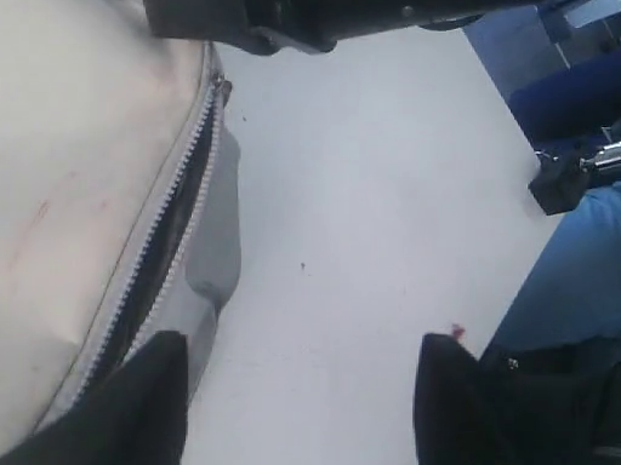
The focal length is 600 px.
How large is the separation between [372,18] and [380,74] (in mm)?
325

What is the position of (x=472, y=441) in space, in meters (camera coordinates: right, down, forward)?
(0.024, 0.031, 0.091)

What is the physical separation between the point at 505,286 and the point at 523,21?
1825mm

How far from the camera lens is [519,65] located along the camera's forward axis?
80.86 inches

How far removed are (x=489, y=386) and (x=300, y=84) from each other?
0.422 metres

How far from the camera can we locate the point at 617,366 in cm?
45.6

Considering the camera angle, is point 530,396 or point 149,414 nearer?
point 149,414

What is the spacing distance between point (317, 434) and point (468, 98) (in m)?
0.378

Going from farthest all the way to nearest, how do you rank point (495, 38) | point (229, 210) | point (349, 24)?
1. point (495, 38)
2. point (229, 210)
3. point (349, 24)

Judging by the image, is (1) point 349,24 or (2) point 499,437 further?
(1) point 349,24

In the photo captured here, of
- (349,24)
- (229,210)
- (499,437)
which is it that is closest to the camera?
(499,437)

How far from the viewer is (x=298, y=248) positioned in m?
0.458

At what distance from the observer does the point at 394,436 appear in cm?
48.2

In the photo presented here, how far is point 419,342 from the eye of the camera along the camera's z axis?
516mm

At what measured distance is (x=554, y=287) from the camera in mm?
834

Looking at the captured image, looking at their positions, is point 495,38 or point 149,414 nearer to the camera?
point 149,414

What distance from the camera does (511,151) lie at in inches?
25.75

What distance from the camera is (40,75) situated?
0.932ft

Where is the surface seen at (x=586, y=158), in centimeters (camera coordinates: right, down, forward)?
(30.5, -8.3, 67.0)

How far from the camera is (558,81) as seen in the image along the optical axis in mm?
1258

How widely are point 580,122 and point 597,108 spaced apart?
38mm

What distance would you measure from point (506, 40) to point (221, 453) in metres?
1.965

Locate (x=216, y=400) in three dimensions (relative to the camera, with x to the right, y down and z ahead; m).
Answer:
(-0.062, 0.110, 0.397)
